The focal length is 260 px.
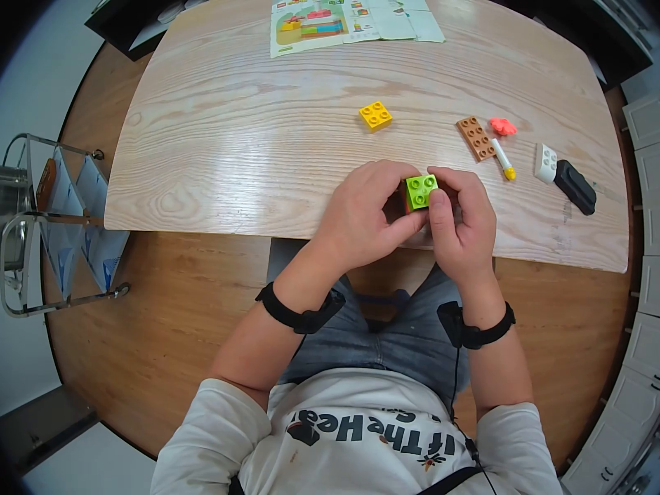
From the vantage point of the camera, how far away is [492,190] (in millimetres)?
289

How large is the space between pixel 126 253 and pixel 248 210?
4.498 feet

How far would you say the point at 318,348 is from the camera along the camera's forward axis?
1.429 ft

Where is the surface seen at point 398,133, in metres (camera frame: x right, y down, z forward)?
(0.088, -0.151, 0.303)

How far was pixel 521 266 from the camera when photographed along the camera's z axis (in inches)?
37.59

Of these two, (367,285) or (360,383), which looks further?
(367,285)

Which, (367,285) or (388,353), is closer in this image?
(388,353)

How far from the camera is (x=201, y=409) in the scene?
217 mm

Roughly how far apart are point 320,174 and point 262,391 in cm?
29.8

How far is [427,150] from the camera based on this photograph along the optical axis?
0.983 feet

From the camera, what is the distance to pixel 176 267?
3.641ft

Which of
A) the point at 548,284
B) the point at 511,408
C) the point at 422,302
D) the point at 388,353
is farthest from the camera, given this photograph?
the point at 548,284

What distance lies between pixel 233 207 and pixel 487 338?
37.3 cm

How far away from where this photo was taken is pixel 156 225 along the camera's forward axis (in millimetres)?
343

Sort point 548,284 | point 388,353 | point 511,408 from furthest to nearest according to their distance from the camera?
point 548,284, point 388,353, point 511,408

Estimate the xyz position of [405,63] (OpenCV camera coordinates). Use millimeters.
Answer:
(108, -281, 300)

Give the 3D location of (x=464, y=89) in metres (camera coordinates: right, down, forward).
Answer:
(0.197, -0.244, 0.290)

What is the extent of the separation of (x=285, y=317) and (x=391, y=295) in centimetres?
84.7

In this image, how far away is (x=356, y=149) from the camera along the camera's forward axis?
1.012 feet

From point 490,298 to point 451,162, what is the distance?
18.1 cm

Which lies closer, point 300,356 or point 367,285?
point 300,356

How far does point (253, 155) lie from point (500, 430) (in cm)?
49.3

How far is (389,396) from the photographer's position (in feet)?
1.01
